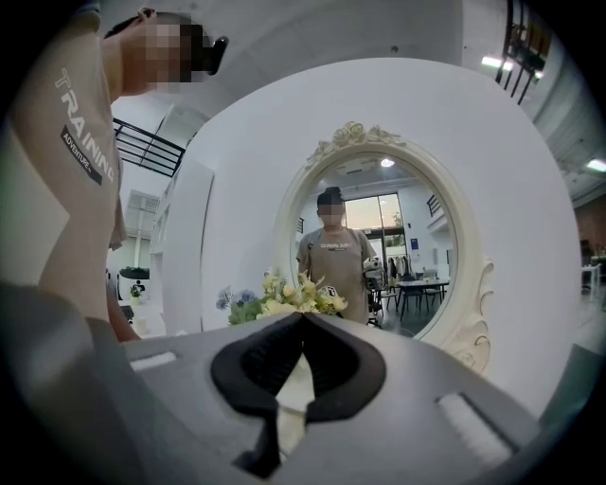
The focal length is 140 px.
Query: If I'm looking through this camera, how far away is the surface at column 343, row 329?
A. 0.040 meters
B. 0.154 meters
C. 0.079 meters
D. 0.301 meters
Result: C.
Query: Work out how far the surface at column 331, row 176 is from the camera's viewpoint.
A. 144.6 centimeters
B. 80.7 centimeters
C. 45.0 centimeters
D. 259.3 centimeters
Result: C.
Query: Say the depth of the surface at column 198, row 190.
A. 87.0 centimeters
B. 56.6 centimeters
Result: A.
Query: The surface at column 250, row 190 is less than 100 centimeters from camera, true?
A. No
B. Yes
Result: B.
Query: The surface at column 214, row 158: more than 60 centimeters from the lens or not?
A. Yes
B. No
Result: A.
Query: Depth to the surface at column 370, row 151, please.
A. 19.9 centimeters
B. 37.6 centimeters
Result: B.
